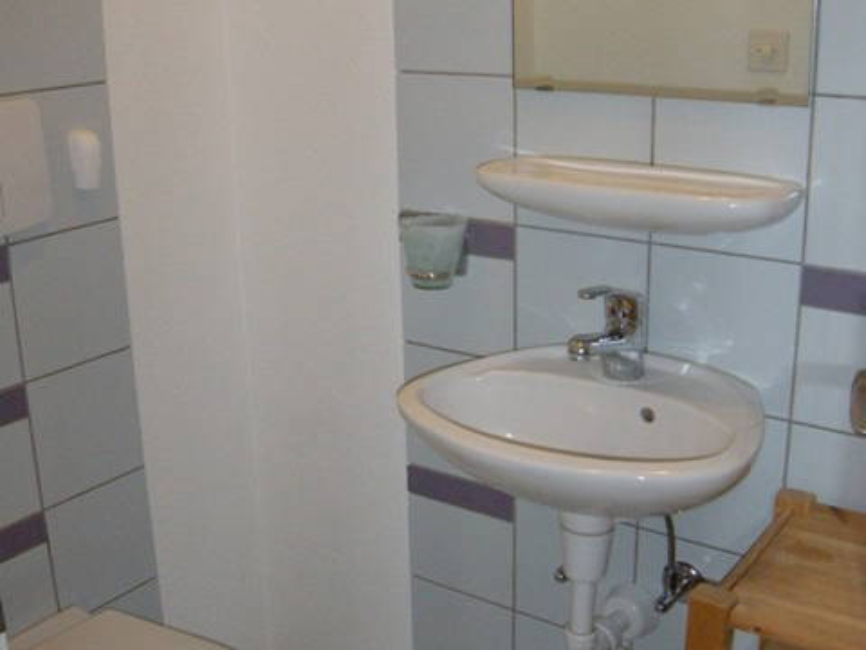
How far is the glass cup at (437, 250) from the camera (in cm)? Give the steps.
Endpoints: (432, 212), (432, 290)
True size ~ 10.7 cm
Apparent size = 290 - 212 = 78 px
Focal length ~ 1170 px
Depth = focal length * true size / apparent size = 1170 * 10.7 / 78 = 160.5 cm
